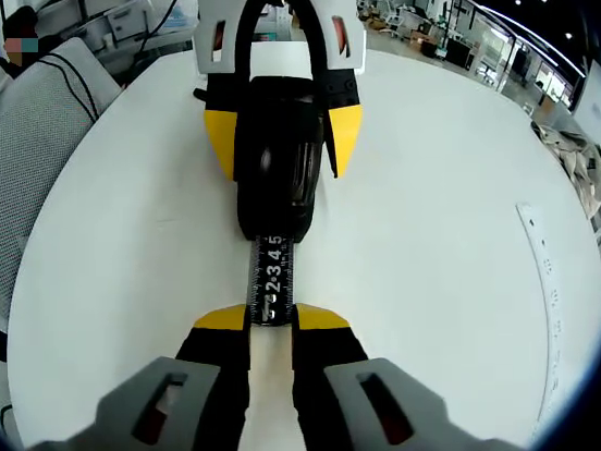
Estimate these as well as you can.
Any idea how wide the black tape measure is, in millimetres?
22 mm
